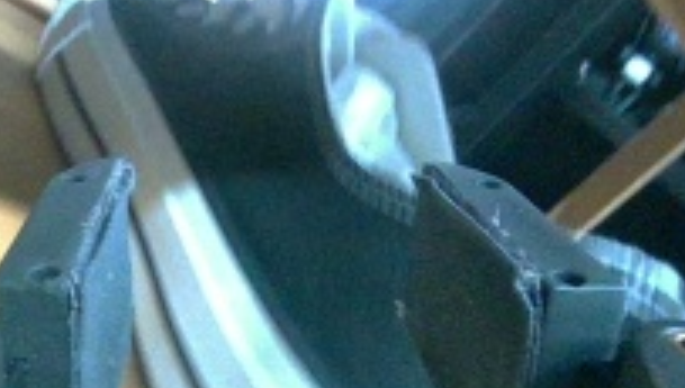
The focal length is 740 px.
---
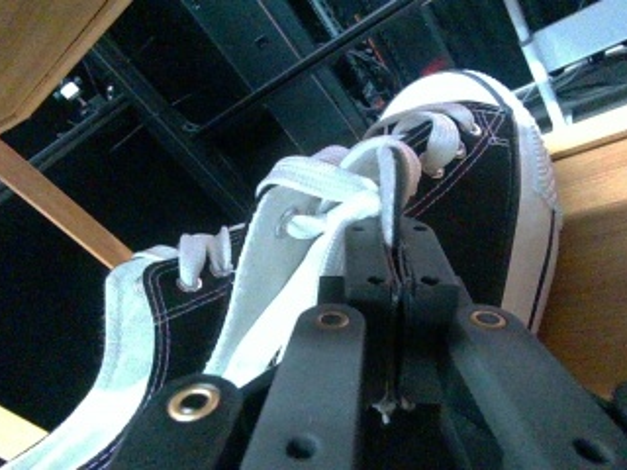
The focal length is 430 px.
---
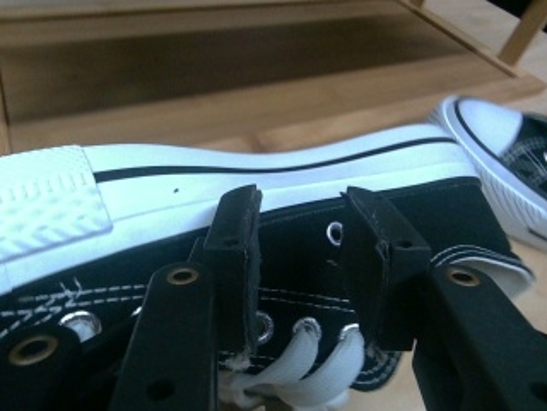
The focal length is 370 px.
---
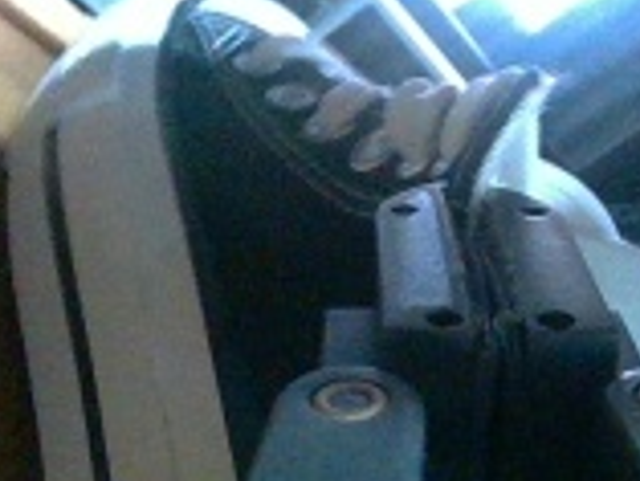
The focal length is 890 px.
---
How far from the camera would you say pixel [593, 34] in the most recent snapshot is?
1.47 metres
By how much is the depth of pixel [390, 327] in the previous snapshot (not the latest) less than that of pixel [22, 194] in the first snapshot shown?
0.09 metres
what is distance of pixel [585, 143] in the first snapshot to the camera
1.48 metres
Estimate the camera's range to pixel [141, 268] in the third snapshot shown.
0.10 metres
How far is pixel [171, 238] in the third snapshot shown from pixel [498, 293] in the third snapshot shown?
0.08 metres
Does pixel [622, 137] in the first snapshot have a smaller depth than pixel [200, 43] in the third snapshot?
No
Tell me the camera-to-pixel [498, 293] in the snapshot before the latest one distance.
0.07 metres
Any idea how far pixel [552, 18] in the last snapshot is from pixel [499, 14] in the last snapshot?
0.10 metres
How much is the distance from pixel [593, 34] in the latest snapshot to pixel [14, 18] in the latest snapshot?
1.42 metres
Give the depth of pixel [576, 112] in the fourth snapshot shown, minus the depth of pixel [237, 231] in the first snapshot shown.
1.33 metres
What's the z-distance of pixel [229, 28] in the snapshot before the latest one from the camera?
0.34 metres
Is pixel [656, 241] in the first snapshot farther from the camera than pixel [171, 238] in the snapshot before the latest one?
Yes
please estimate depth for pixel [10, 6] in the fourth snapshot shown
0.20 metres
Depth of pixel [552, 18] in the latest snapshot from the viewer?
1.46 metres
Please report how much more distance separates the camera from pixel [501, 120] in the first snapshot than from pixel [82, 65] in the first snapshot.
1.33 metres
